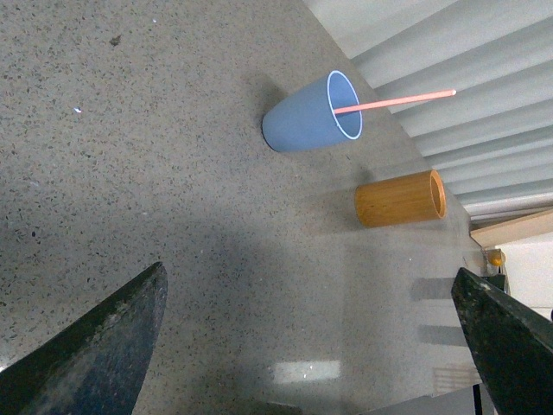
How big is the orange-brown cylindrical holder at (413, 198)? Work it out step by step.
True size ≈ 14.2 cm
Opposite edges: (356, 207), (444, 193)
Size in pixels = √((444 − 356)² + (207 − 193)²) = 89 px
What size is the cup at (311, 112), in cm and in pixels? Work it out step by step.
True size ≈ 11.7 cm
Opposite edges: (262, 124), (358, 102)
Size in pixels = √((358 − 262)² + (124 − 102)²) = 98 px
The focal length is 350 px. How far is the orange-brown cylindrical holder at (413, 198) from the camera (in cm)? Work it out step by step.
Distance from the camera = focal length × true size / size in pixels = 350 × 14.2 / 89 = 55.8 cm
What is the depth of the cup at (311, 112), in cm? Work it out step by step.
Distance from the camera = focal length × true size / size in pixels = 350 × 11.7 / 98 = 41.8 cm
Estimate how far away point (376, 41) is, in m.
0.640
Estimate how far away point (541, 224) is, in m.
1.271
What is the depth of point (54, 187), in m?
0.233
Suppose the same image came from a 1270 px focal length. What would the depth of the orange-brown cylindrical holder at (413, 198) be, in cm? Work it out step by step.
Distance from the camera = focal length × true size / size in pixels = 1270 × 14.2 / 89 = 202.6 cm
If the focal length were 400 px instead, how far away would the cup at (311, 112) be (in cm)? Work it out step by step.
Distance from the camera = focal length × true size / size in pixels = 400 × 11.7 / 98 = 47.8 cm
